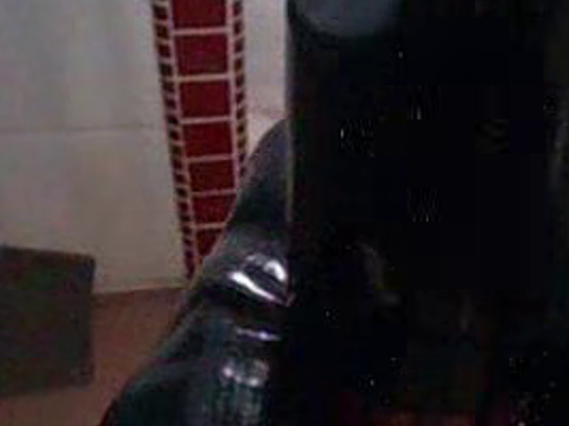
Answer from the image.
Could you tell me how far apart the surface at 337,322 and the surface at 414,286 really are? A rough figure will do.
8 mm.
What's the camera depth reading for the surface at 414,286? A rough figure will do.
63 mm.
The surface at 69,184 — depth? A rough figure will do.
817 mm.
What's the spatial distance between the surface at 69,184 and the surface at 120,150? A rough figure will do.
71 mm.
